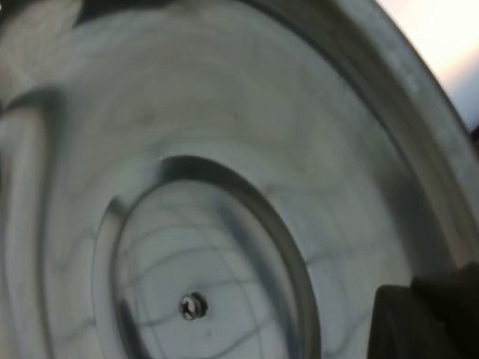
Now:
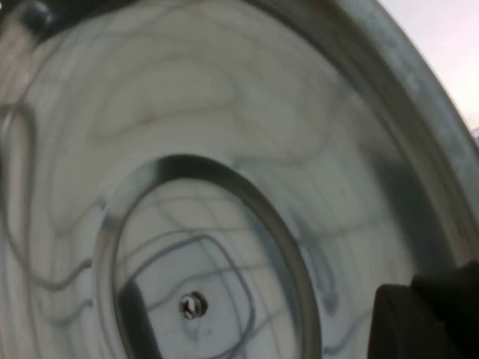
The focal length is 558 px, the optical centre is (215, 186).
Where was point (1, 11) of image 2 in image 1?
moved
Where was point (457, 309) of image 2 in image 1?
on the gripper
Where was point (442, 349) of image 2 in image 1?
on the gripper
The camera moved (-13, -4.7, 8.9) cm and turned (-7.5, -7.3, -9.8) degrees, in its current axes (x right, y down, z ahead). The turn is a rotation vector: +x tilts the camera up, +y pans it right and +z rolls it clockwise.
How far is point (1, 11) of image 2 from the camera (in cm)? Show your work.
Match in image 1: it moved, so can't triangulate
Depth ≈ 14.0 cm
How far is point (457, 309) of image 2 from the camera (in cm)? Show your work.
Match in image 1: it moves with the camera, so can't triangulate
Depth ≈ 10.7 cm
